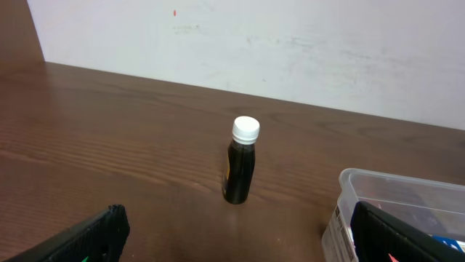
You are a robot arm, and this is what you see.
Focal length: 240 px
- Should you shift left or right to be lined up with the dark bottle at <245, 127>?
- Right
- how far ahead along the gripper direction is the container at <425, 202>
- 12.0 cm
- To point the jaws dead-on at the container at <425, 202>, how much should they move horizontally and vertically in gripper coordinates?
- Right: 20.3 cm, down: 10.5 cm
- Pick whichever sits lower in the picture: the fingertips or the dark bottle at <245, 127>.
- The fingertips
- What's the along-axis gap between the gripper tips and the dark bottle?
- 16.4 cm
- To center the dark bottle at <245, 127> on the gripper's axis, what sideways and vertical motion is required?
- Right: 1.3 cm, down: 3.8 cm
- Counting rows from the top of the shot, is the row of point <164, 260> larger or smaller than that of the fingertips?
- Larger
